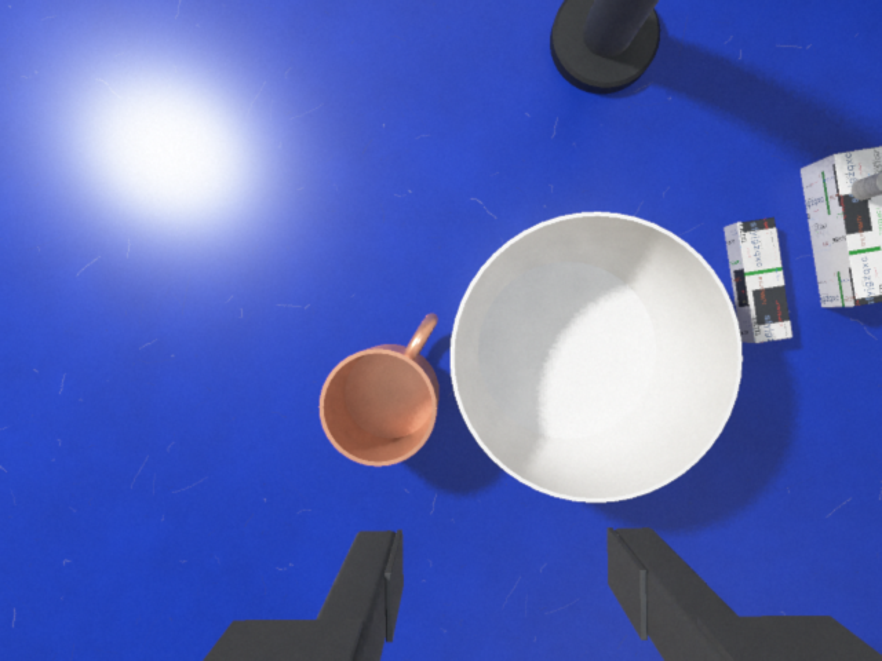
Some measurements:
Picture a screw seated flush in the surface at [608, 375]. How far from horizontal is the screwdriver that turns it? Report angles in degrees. 90
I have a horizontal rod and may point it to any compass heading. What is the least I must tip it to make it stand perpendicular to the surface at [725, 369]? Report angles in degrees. 1
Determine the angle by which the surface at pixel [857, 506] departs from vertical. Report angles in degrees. 90
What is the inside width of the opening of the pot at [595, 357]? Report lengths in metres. 0.20
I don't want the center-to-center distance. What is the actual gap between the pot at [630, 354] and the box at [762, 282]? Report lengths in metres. 0.06
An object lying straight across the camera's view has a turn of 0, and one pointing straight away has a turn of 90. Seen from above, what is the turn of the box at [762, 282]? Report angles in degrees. 81
